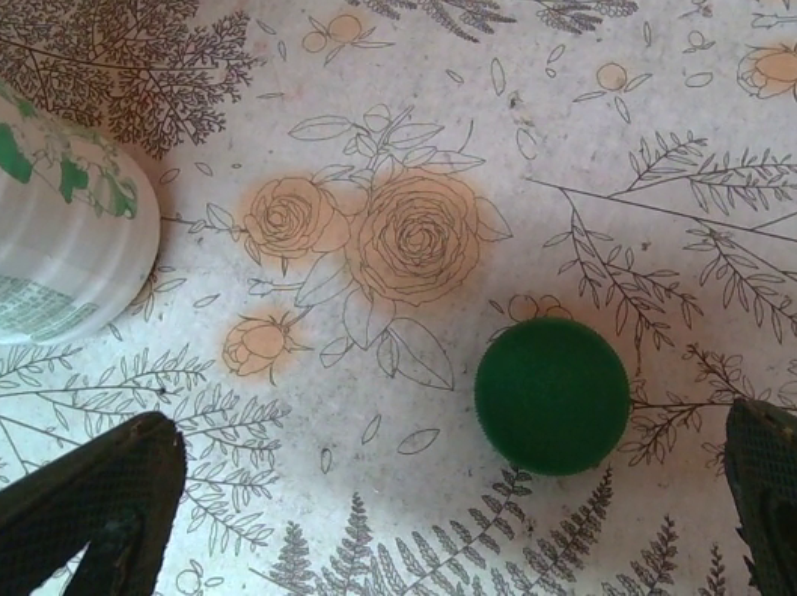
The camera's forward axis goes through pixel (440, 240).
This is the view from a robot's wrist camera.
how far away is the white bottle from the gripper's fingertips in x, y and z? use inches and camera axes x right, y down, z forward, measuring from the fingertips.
(-3.8, -1.5, 1.9)
